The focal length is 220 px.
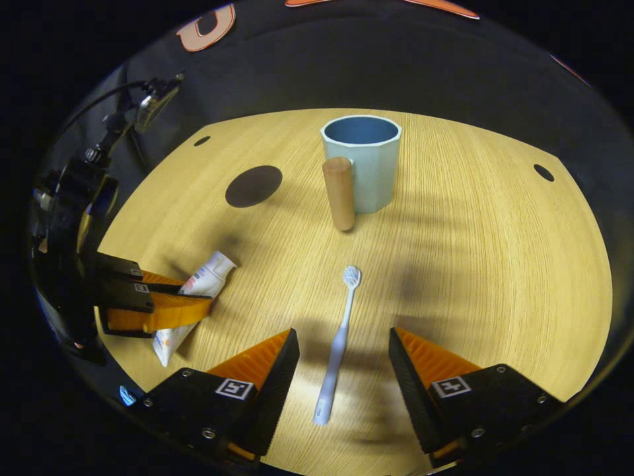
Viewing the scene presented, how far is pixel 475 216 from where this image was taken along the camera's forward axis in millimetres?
209

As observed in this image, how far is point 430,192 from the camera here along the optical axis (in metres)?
0.242

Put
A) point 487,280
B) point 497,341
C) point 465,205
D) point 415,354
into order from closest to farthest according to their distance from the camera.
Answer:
point 415,354 < point 497,341 < point 487,280 < point 465,205

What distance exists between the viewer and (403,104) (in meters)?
0.365

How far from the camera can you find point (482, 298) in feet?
0.515

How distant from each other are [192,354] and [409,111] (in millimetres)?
639

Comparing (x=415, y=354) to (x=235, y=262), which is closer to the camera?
(x=415, y=354)

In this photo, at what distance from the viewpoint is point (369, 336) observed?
0.166 meters

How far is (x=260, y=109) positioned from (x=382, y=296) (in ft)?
2.108

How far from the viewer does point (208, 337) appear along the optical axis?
0.188 metres

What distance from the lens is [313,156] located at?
1.054ft

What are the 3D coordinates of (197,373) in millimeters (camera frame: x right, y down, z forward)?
(-61, 72, 69)

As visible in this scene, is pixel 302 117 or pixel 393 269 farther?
pixel 302 117

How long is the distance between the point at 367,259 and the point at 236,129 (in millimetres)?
530

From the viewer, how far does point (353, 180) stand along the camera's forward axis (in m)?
0.195

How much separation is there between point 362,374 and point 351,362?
17mm

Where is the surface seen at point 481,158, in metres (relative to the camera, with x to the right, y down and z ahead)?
(0.288, -0.168, 0.267)

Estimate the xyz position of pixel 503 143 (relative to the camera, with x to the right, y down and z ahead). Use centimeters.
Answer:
(40.9, -25.2, 28.4)

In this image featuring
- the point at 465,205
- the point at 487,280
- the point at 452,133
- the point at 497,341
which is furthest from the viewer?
the point at 452,133

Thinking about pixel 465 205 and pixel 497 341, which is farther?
pixel 465 205

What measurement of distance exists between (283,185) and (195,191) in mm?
187

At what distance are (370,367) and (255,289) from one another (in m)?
0.144

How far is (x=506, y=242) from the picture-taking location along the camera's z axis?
0.593 feet
